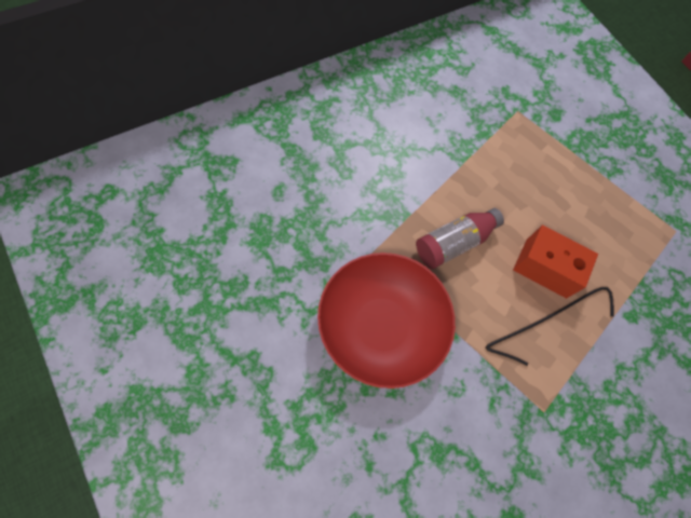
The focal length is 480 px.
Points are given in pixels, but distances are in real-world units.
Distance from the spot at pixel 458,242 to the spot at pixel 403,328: 0.147 meters
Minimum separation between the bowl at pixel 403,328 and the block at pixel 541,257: 0.130 meters
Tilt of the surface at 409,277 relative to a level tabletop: 45 degrees
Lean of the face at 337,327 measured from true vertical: 56 degrees
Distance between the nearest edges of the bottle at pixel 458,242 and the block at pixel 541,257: 0.046 meters
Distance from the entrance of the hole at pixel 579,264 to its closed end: 0.020 meters
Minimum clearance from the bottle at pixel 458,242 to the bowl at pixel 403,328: 0.019 meters
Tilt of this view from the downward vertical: 22 degrees
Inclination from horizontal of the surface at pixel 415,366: 42 degrees
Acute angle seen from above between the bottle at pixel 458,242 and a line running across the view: 29 degrees
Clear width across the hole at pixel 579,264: 0.019 meters
